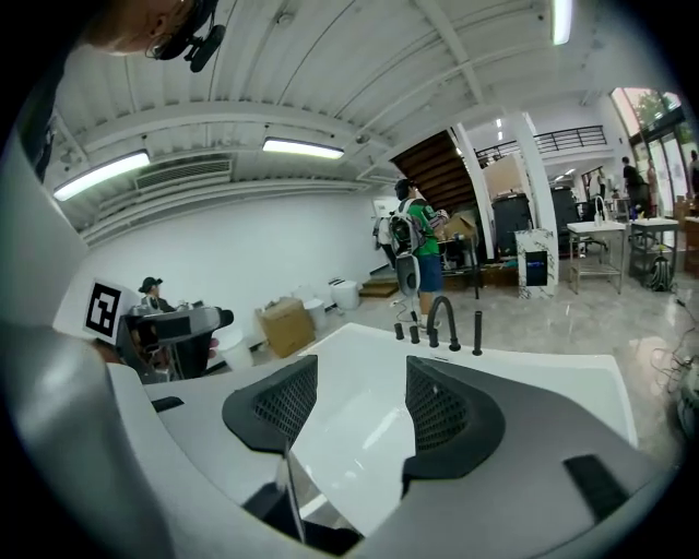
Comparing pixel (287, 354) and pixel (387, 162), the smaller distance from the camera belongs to pixel (287, 354).
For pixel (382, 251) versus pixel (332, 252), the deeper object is pixel (382, 251).
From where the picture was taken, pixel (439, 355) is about 0.7 metres away.
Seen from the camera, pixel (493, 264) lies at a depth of 2.2 metres.
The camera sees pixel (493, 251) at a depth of 2.2 metres.
